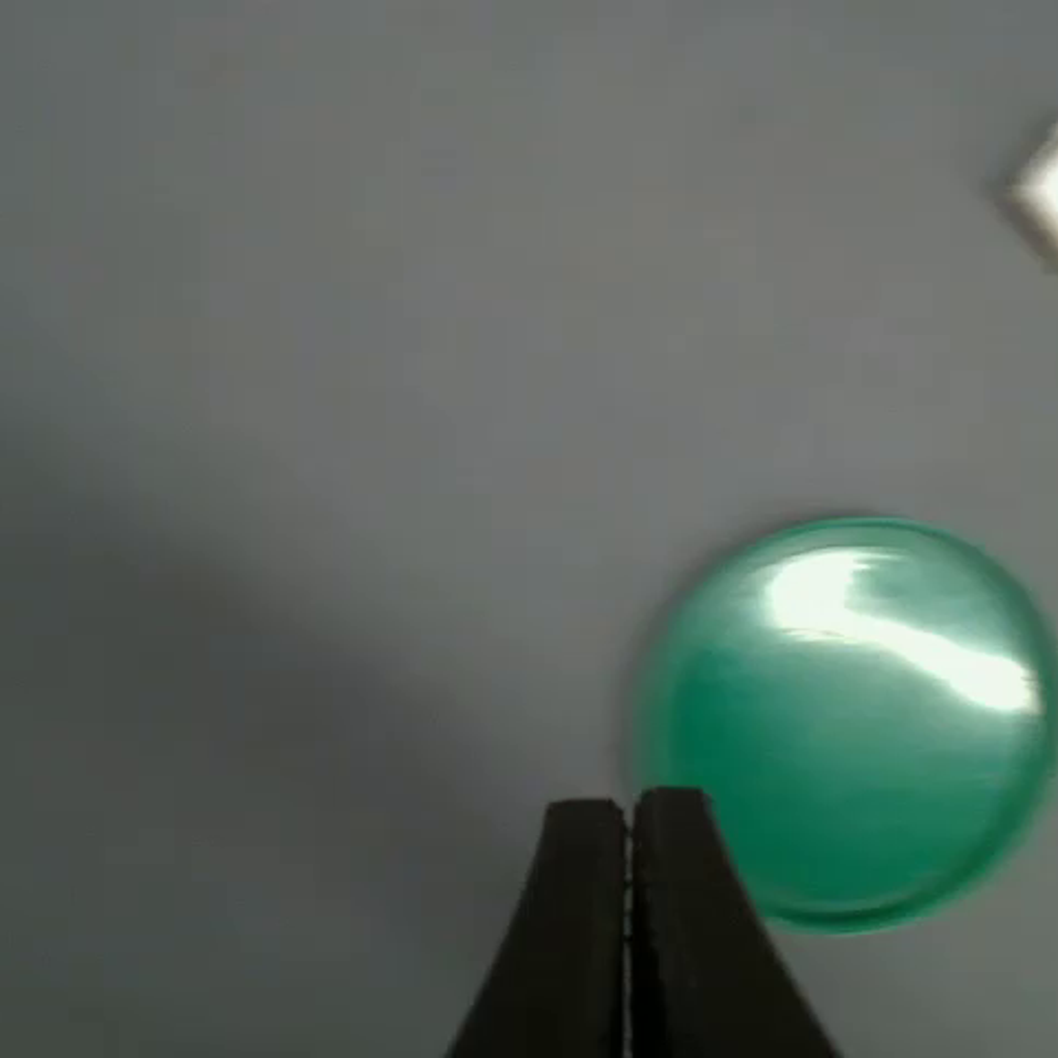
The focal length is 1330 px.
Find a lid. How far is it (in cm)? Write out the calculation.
Position in the image: (854, 684)
Edges: (716, 566), (997, 858)
Span in pixels = √((997 − 716)² + (858 − 566)²) = 405 px
Real span ≈ 8.6 cm
Depth = focal length × real span / span in pixels = 1330 × 8.6 / 405 = 28.2 cm
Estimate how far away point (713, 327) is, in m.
0.277
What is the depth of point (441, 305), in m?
0.277
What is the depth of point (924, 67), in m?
0.273
